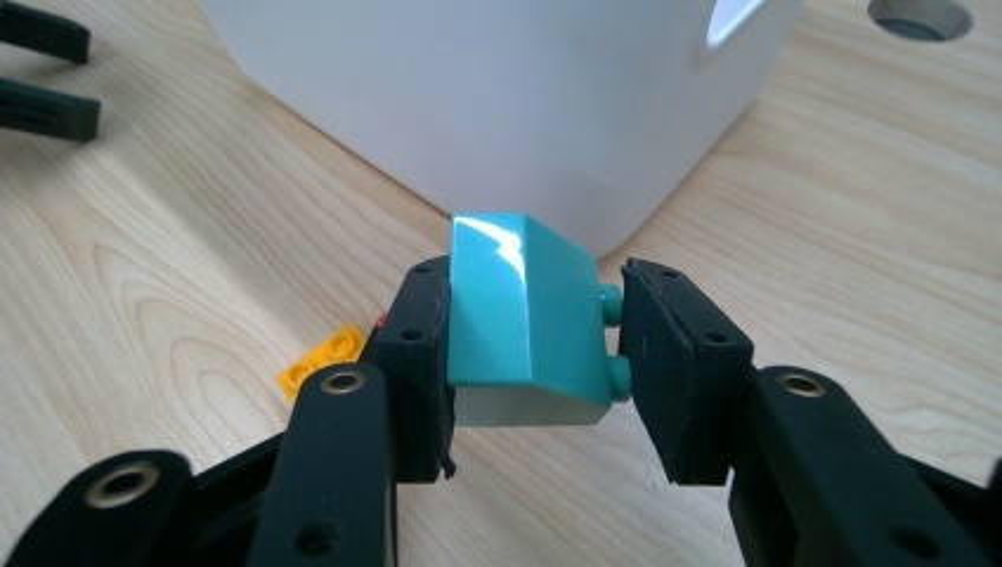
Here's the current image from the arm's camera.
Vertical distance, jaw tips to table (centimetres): 7.7
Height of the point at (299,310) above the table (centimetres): 0.0
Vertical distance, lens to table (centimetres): 17.7
